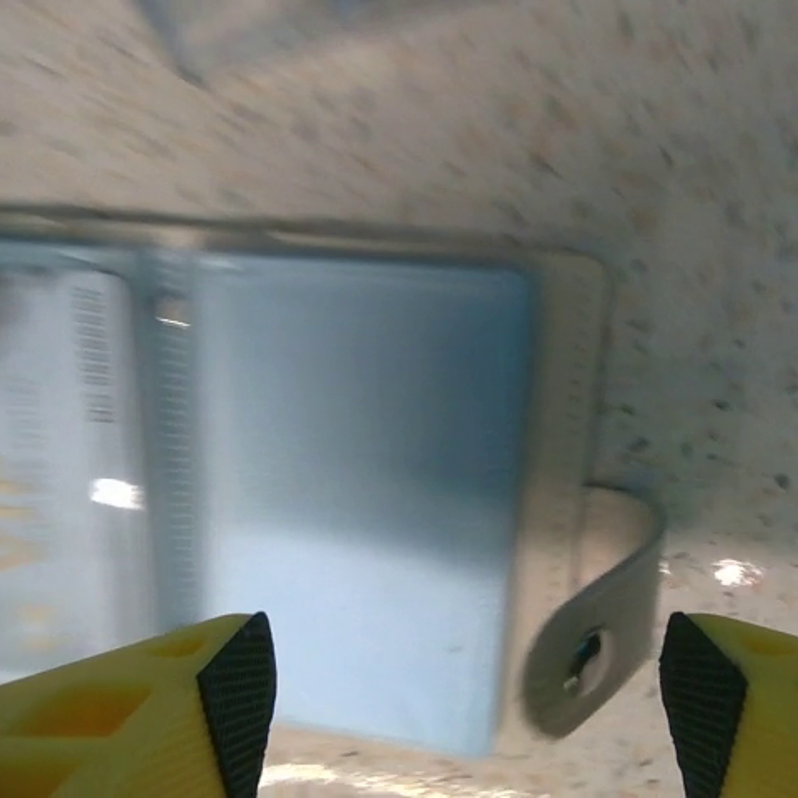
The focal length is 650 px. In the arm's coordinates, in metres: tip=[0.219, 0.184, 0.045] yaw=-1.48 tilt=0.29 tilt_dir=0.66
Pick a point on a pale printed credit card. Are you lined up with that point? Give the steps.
Pale printed credit card: pixel (37, 581)
Spot straight below the gripper: (495, 551)
Error right in the picture ≈ -0.094 m
Error up in the picture ≈ -0.008 m
Picture right, in the arm's axes = (cos(yaw), sin(yaw)) = (cos(-1.48), sin(-1.48)) = (0.091, -0.996)
Picture up, in the arm's axes = (-sin(yaw), cos(yaw)) = (0.996, 0.091)
Move = error right * picture right + error up * picture up = -0.094 * (0.091, -0.996) + (-0.008) * (0.996, 0.091) = (-0.017, 0.093) m
New position = tip + move = (0.219, 0.184) + (-0.017, 0.093) = (0.202, 0.277) m
Length of the move = sqrt((-0.017)^2 + 0.093^2) = 0.095 m
Lined up (within 0.02 m)? 0.095 >= 0.02, so no
